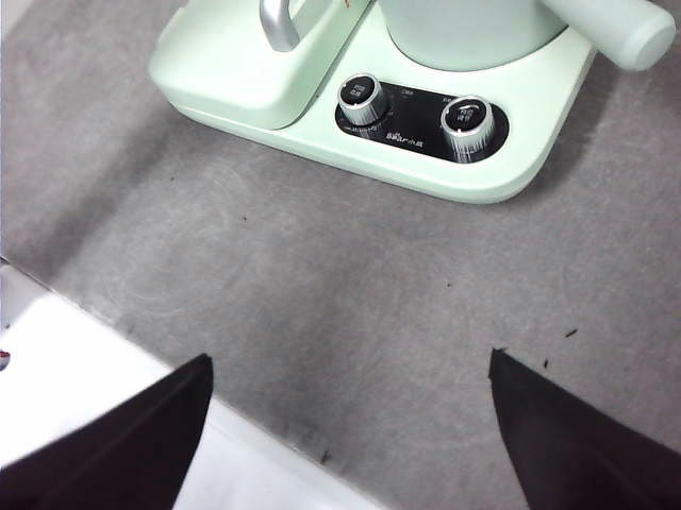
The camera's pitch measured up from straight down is 31 degrees.
